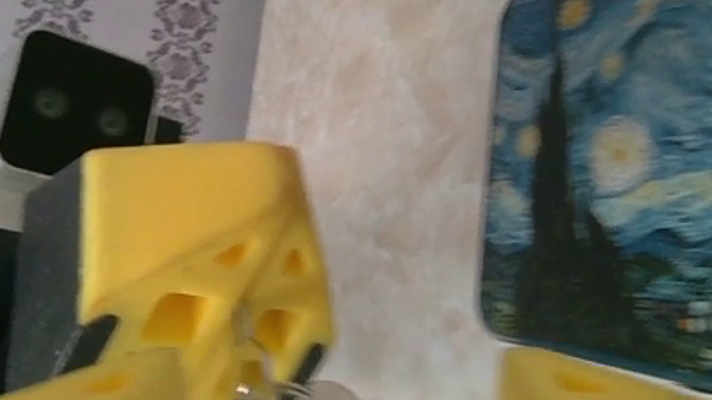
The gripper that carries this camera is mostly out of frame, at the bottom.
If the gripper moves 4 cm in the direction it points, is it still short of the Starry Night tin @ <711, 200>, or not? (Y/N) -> Y
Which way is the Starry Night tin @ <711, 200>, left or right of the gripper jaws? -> right
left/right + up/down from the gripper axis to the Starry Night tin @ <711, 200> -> 9.6 cm right; 2.4 cm down
